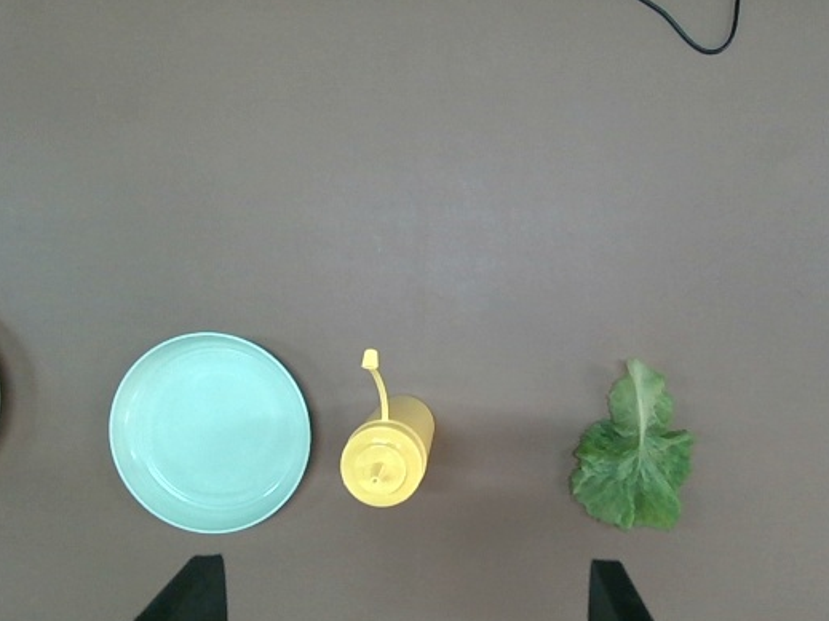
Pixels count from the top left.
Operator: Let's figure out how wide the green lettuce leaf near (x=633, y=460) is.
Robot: 11.0 centimeters.
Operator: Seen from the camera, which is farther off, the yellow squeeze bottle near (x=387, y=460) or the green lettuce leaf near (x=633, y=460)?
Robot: The green lettuce leaf.
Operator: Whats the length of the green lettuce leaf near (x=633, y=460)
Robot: 16.0 centimeters.
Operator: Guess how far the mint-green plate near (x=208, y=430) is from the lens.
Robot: 61.7 centimeters.
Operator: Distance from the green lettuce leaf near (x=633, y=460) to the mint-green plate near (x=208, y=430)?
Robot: 42.2 centimeters.
